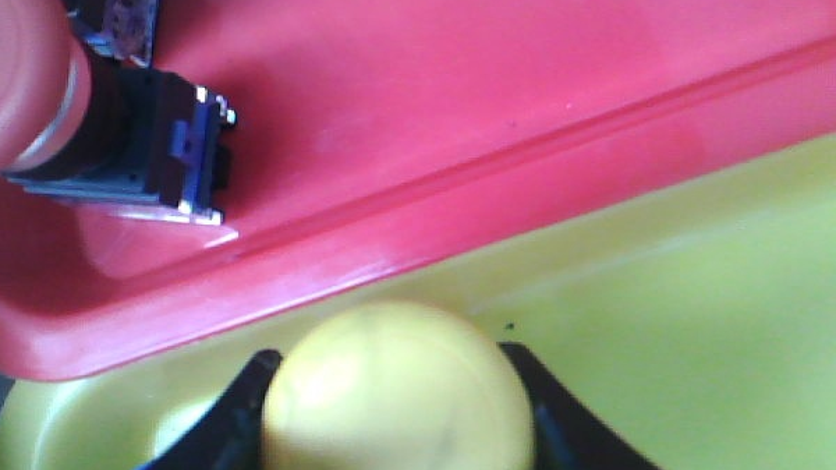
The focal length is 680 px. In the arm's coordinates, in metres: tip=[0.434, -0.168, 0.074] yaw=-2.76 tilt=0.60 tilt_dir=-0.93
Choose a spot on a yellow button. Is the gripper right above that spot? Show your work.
Yellow button: pixel (397, 446)
Going straight down, the gripper lands at: (403, 402)
Error right in the picture ≈ 0.004 m
Error up in the picture ≈ -0.004 m
Picture right, in the arm's axes = (cos(yaw), sin(yaw)) = (cos(-2.76), sin(-2.76)) = (-0.928, -0.372)
Picture up, in the arm's axes = (-sin(yaw), cos(yaw)) = (0.372, -0.928)
Move = error right × picture right + error up × picture up = 0.004 × (-0.928, -0.372) + (-0.004) × (0.372, -0.928) = (-0.005, 0.002) m
Target = tip + move = (0.434, -0.168) + (-0.005, 0.002) = (0.429, -0.166) m
Distance to move = √((-0.005)² + 0.002²) = 0.005 m
Lined up (within 0.02 m)? 0.005 < 0.02, so yes
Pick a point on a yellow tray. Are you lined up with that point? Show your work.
Yellow tray: pixel (670, 313)
Going straight down, the gripper lands at: (403, 402)
Error right in the picture ≈ 0.056 m
Error up in the picture ≈ 0.018 m
Picture right, in the arm's axes = (cos(yaw), sin(yaw)) = (cos(-2.76), sin(-2.76)) = (-0.928, -0.372)
Picture up, in the arm's axes = (-sin(yaw), cos(yaw)) = (0.372, -0.928)
Move = error right × picture right + error up × picture up = 0.056 × (-0.928, -0.372) + 0.018 × (0.372, -0.928) = (-0.045, -0.038) m
Target = tip + move = (0.434, -0.168) + (-0.045, -0.038) = (0.389, -0.206) m
Distance to move = √((-0.045)² + (-0.038)²) = 0.059 m
Lined up (within 0.02 m)? 0.059 ≥ 0.02, so no
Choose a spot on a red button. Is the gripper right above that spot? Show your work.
Red button: pixel (0, 69)
Going straight down, the gripper lands at: (403, 402)
Error right in the picture ≈ -0.058 m
Error up in the picture ≈ 0.054 m
Picture right, in the arm's axes = (cos(yaw), sin(yaw)) = (cos(-2.76), sin(-2.76)) = (-0.928, -0.372)
Picture up, in the arm's axes = (-sin(yaw), cos(yaw)) = (0.372, -0.928)
Move = error right × picture right + error up × picture up = -0.058 × (-0.928, -0.372) + 0.054 × (0.372, -0.928) = (0.074, -0.029) m
Target = tip + move = (0.434, -0.168) + (0.074, -0.029) = (0.508, -0.197) m
Distance to move = √(0.074² + (-0.029)²) = 0.079 m
Lined up (within 0.02 m)? 0.079 ≥ 0.02, so no
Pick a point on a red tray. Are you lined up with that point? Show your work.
Red tray: pixel (500, 49)
Going straight down, the gripper lands at: (403, 402)
Error right in the picture ≈ 0.020 m
Error up in the picture ≈ 0.087 m
Picture right, in the arm's axes = (cos(yaw), sin(yaw)) = (cos(-2.76), sin(-2.76)) = (-0.928, -0.372)
Picture up, in the arm's axes = (-sin(yaw), cos(yaw)) = (0.372, -0.928)
Move = error right × picture right + error up × picture up = 0.020 × (-0.928, -0.372) + 0.087 × (0.372, -0.928) = (0.014, -0.088) m
Target = tip + move = (0.434, -0.168) + (0.014, -0.088) = (0.448, -0.256) m
Distance to move = √(0.014² + (-0.088)²) = 0.089 m
Lined up (within 0.02 m)? 0.089 ≥ 0.02, so no
